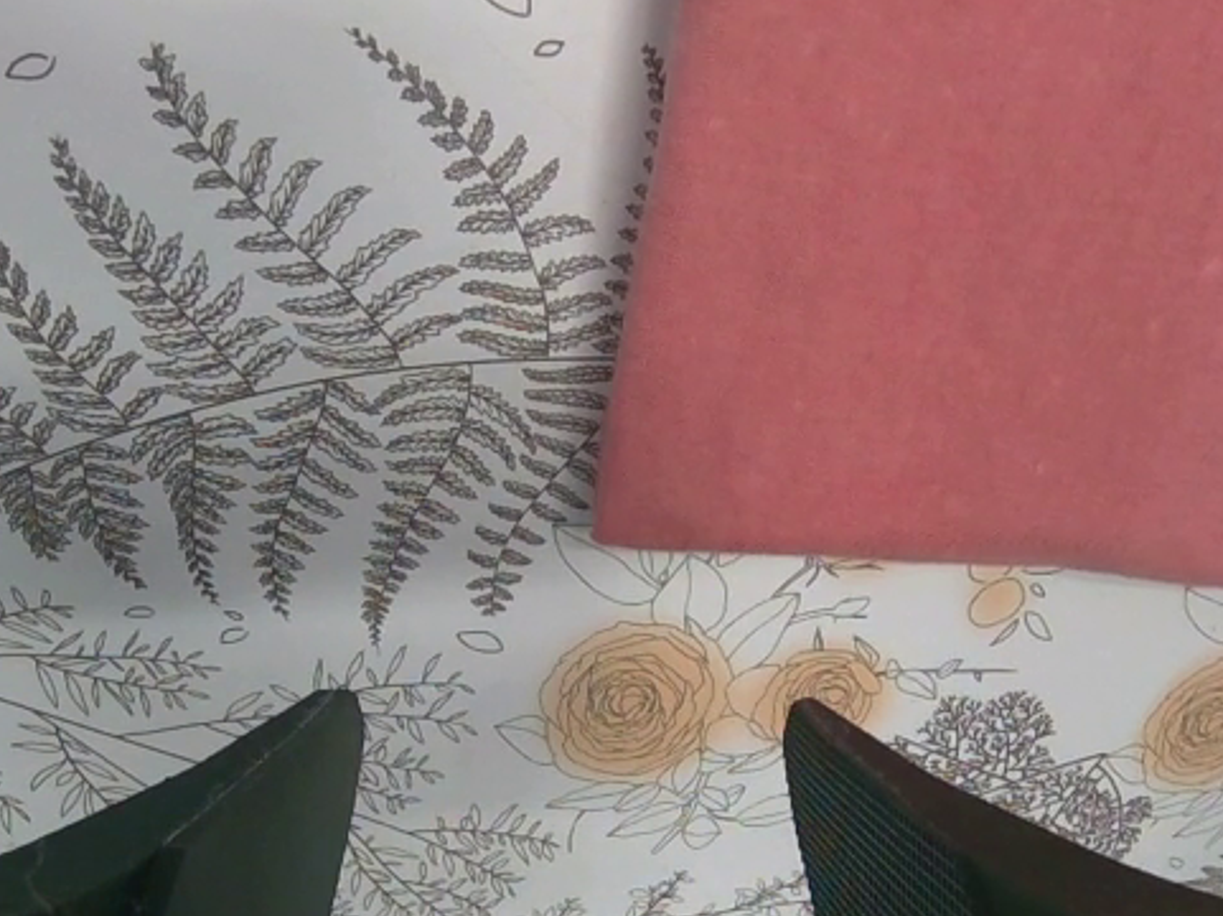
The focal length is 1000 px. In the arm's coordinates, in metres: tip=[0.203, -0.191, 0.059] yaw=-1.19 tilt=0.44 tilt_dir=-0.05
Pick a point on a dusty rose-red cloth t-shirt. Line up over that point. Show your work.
Dusty rose-red cloth t-shirt: pixel (1025, 265)
Going straight down, the gripper lands at: (518, 584)
Offset right in the image ≈ 0.080 m
Offset up in the image ≈ 0.060 m
Image right, in the arm's axes = (cos(yaw), sin(yaw)) = (cos(-1.19), sin(-1.19)) = (0.372, -0.928)
Image up, in the arm's axes = (-sin(yaw), cos(yaw)) = (0.928, 0.372)
Move = offset right × image right + offset up × image up = 0.080 × (0.372, -0.928) + 0.060 × (0.928, 0.372) = (0.085, -0.052) m
Target = tip + move = (0.203, -0.191) + (0.085, -0.052) = (0.288, -0.243) m
Length of the move = √(0.085² + (-0.052)²) = 0.100 m
Already lined up (within 0.02 m)? 0.100 ≥ 0.02, so no
